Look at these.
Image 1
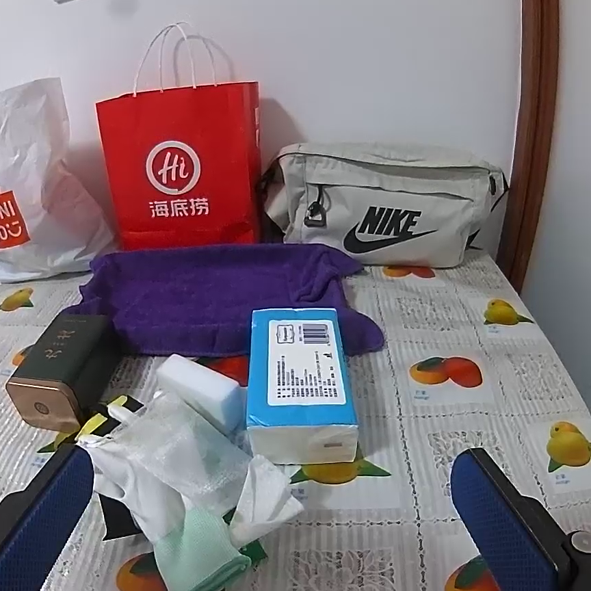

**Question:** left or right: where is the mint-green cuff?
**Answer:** Left.

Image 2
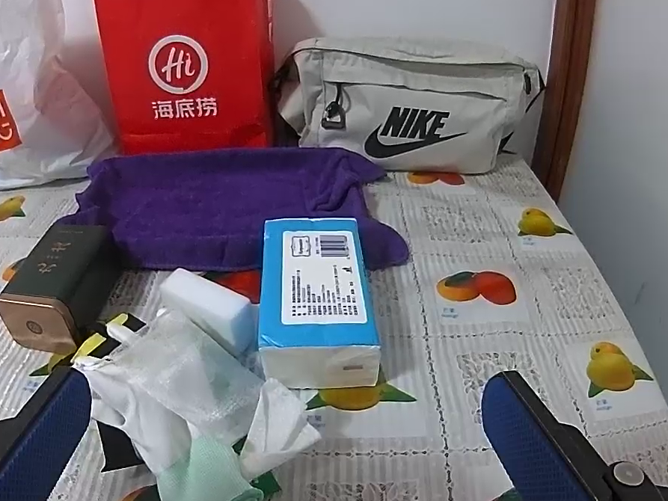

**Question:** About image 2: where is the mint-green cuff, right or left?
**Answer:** Left.

